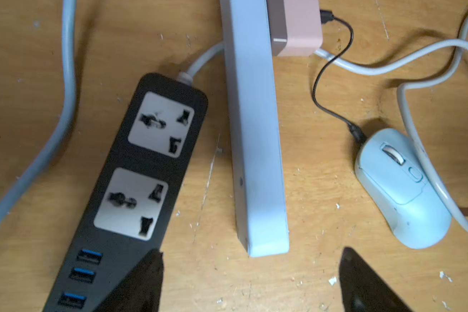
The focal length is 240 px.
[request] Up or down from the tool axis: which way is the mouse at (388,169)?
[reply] In the tool frame, pointing straight at the mouse at (388,169) requires the gripper to move down.
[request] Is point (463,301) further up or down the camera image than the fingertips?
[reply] Point (463,301) is further down in the camera image.
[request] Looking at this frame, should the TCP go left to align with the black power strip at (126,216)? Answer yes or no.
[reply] Yes
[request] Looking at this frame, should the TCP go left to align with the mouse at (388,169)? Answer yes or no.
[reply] No
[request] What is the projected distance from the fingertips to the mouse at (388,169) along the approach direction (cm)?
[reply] Still 10.2 cm.
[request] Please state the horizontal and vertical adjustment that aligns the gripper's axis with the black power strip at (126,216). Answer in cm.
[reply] It's 7.2 cm left and 2.5 cm down in the gripper's frame.
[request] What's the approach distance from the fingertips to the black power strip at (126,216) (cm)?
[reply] 4.4 cm.
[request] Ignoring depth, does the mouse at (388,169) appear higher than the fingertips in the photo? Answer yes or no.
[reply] Yes.
